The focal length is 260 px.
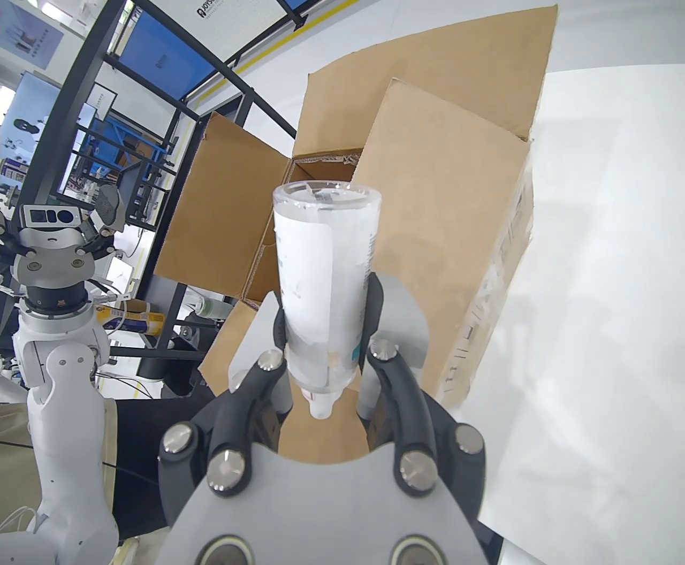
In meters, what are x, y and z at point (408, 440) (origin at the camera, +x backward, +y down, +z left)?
(-0.062, 0.038, -0.018)

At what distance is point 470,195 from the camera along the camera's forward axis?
0.632 feet

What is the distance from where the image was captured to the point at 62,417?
0.318 metres

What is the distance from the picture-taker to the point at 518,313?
12.18 inches

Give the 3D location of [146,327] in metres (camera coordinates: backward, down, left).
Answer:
(-0.664, 0.114, 0.480)

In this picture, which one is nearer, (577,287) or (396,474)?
(396,474)

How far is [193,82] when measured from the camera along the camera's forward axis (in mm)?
3020

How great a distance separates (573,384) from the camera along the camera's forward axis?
0.262 metres

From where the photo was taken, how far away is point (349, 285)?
95 mm

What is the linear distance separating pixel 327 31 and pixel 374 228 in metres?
2.722

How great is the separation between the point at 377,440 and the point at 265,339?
52mm

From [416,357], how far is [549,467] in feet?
1.017

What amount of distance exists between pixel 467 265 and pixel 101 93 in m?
3.728

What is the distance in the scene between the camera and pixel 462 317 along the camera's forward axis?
0.647ft

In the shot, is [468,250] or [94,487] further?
[94,487]

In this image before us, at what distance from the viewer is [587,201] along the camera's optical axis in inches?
11.26

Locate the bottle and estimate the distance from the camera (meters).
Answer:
[324,279], 0.092 meters
